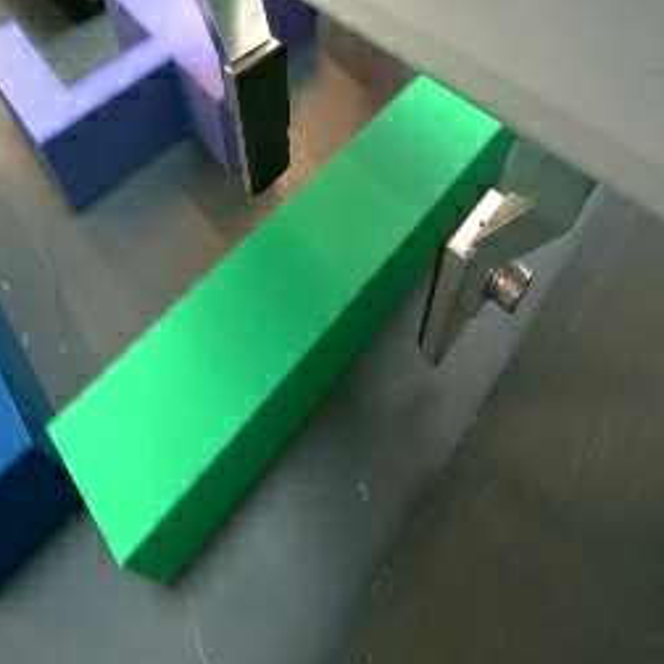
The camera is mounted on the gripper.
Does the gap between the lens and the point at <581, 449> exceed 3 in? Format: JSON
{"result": true}

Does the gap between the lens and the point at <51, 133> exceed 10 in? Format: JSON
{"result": false}

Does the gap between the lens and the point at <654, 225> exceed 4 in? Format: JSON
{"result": true}

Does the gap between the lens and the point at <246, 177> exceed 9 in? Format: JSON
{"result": false}

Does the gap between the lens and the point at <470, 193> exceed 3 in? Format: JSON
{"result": true}

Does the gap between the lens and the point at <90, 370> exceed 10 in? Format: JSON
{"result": false}

